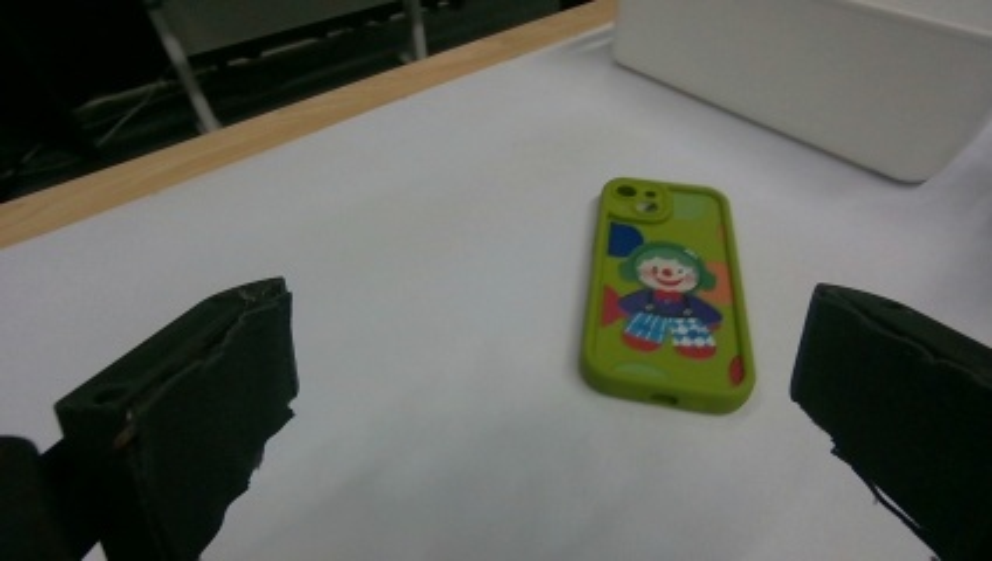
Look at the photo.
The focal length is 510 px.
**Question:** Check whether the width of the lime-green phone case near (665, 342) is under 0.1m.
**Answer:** Yes

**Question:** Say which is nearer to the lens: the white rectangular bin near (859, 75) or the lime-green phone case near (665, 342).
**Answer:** lime-green phone case

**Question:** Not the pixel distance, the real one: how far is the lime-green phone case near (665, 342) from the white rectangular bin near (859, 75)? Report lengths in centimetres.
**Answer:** 22.2

